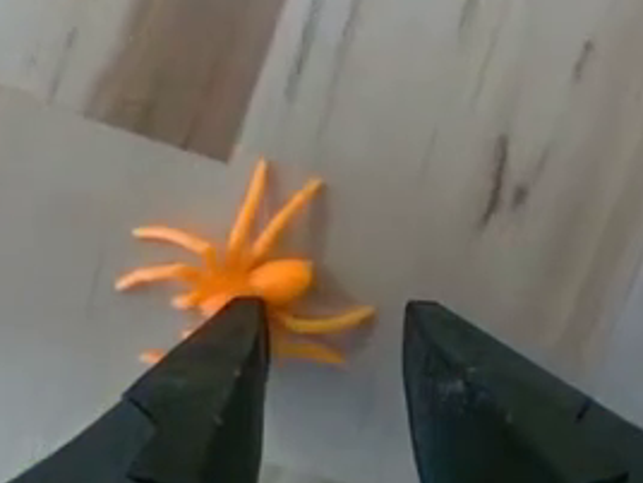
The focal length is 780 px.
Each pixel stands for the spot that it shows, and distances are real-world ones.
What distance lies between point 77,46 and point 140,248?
0.093 feet

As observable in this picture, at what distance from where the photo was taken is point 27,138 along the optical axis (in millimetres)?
101

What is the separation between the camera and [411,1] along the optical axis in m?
0.105

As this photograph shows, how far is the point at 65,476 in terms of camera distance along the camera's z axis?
0.060 metres

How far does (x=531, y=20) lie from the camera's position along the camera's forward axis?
107 mm

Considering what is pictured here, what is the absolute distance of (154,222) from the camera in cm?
10.6

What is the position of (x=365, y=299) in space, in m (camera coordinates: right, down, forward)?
(0.006, 0.008, 0.112)

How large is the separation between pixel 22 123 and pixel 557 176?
0.244ft

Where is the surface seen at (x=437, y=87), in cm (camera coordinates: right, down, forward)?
(1.6, -2.1, 10.7)

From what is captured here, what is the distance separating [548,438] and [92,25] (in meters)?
0.073

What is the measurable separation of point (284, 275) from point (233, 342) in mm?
21

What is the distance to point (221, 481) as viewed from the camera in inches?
2.69

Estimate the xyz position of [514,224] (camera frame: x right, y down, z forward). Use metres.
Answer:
(0.027, -0.003, 0.113)

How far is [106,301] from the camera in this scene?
107 mm

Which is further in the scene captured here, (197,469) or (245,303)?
(245,303)

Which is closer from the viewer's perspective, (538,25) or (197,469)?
(197,469)

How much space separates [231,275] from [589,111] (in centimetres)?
5.5

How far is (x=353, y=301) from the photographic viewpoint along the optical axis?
112 mm

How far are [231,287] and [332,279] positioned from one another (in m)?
0.014

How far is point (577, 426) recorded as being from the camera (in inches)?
2.83

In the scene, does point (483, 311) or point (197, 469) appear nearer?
point (197, 469)
